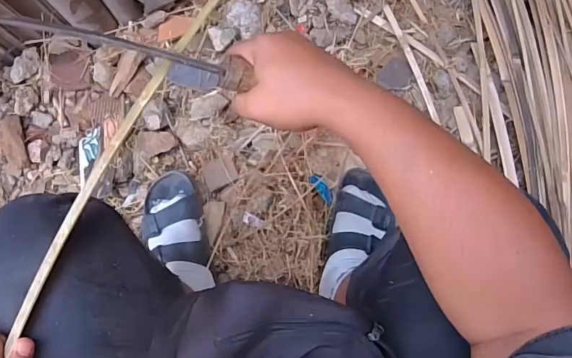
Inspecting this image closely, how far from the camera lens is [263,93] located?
0.360m

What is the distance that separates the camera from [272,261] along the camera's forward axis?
0.709 metres

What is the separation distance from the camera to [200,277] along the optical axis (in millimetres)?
638

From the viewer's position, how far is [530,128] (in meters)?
0.720

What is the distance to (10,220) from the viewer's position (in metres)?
0.338

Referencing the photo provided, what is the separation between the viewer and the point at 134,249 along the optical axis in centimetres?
39.9

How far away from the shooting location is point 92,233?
0.375m

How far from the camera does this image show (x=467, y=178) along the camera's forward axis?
11.30 inches
